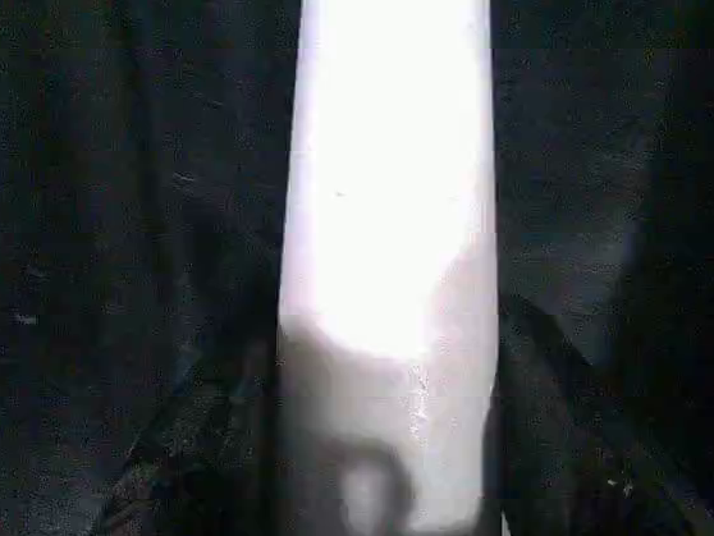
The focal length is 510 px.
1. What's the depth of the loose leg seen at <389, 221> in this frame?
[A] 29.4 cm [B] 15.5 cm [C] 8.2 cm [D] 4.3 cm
[C]
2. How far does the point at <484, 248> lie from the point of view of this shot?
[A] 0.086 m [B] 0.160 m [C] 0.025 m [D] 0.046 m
[A]
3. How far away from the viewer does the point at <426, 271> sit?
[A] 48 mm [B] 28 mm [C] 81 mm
[C]
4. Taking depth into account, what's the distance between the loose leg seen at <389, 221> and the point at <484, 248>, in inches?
0.7 in
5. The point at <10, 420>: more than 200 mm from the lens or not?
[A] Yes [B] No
[B]
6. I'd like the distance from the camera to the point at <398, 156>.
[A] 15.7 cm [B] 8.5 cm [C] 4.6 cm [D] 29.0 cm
[B]
